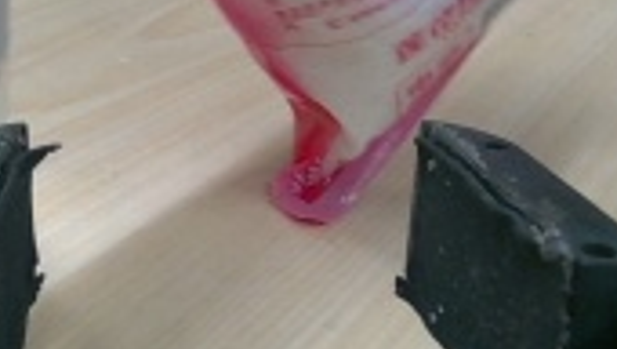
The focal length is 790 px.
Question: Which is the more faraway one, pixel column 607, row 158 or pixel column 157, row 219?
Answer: pixel column 607, row 158

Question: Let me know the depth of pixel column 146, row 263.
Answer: 196 millimeters

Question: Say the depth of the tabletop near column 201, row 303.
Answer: 192 millimeters

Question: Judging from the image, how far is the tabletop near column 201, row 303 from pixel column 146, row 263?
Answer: 17 millimeters

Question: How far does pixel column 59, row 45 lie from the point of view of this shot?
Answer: 260 millimeters

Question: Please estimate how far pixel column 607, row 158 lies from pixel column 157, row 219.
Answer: 165 millimeters

